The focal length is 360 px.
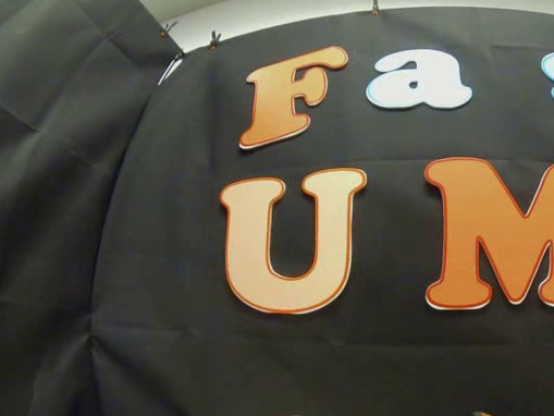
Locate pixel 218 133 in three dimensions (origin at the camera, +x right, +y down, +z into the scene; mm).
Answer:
(-160, -220, 886)

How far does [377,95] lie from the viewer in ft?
2.420

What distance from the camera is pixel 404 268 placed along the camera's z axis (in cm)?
55.9

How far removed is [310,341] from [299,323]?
0.041 meters

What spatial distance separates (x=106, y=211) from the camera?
0.817 metres

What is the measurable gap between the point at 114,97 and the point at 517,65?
107.0 centimetres

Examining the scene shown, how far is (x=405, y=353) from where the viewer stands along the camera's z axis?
511 millimetres

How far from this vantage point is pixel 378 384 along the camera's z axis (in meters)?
0.516

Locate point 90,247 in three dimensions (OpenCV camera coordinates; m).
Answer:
(-0.459, 0.079, 0.757)

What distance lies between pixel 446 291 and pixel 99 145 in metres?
0.899

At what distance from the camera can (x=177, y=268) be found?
73.5cm

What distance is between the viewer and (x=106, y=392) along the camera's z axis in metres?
0.652

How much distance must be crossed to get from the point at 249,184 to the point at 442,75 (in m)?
0.521

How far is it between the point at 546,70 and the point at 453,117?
32.5 cm

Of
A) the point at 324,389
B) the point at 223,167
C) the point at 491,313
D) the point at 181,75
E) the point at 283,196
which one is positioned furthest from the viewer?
the point at 181,75

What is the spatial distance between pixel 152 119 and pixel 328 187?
61.9 centimetres

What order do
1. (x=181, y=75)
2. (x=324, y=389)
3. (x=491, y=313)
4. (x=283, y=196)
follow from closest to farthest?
1. (x=491, y=313)
2. (x=324, y=389)
3. (x=283, y=196)
4. (x=181, y=75)

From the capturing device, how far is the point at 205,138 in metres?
0.888

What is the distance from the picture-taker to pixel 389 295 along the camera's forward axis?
0.554 meters

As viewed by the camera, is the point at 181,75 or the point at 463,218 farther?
the point at 181,75

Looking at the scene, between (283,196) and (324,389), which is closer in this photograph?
(324,389)

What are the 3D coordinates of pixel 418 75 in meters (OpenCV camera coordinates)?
(0.301, -0.371, 0.728)
